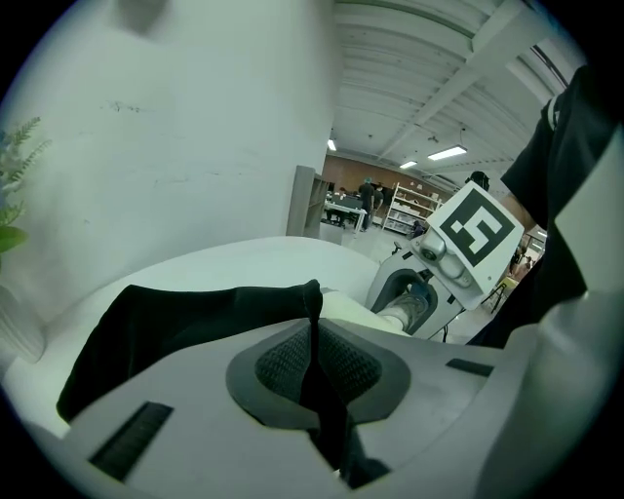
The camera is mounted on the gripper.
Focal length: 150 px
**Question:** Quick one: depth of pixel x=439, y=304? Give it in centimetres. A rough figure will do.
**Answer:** The camera is 13 centimetres from pixel x=439, y=304.

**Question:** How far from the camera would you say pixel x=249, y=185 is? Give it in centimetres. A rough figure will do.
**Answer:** Its depth is about 55 centimetres.

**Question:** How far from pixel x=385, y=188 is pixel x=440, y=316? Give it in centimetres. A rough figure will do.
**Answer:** Around 499 centimetres, point to point.

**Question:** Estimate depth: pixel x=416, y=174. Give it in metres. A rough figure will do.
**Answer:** Somewhere near 3.82 metres.

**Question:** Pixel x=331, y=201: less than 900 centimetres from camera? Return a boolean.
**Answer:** true

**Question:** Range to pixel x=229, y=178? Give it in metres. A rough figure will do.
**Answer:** The depth is 0.44 metres.

